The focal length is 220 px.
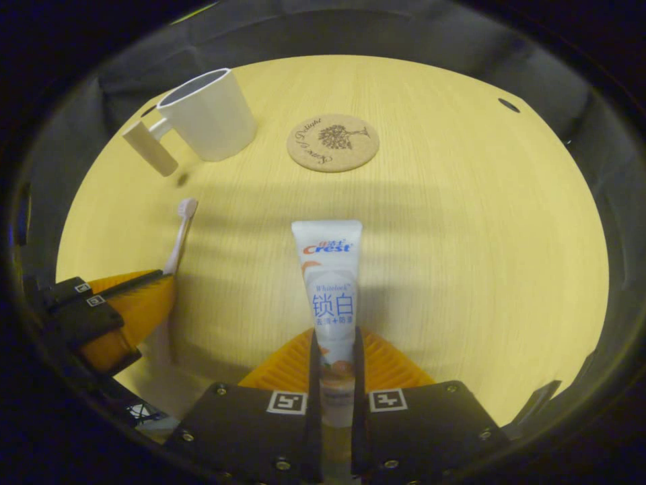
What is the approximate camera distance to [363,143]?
17.7 centimetres

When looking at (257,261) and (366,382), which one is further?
(257,261)

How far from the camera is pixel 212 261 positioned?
0.536ft

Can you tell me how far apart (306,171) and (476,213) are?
15.8cm

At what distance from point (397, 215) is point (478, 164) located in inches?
5.27

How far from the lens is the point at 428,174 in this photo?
17.0 cm

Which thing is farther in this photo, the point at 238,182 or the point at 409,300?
the point at 238,182

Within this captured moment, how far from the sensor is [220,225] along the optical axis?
17.1 cm

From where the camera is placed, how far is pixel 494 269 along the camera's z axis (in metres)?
0.139

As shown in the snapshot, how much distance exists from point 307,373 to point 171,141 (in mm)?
346

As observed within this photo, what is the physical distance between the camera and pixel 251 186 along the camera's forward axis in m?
0.178

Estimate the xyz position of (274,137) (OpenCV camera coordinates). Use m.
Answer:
(-0.051, -0.123, 0.193)

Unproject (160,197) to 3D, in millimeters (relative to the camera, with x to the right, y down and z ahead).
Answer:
(-183, -59, 186)

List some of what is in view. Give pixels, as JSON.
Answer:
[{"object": "toothpaste", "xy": [330, 283]}]

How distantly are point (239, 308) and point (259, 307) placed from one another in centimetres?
1.7

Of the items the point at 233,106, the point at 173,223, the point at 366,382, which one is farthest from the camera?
the point at 173,223

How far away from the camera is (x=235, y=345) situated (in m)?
0.144

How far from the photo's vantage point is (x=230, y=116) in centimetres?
14.6
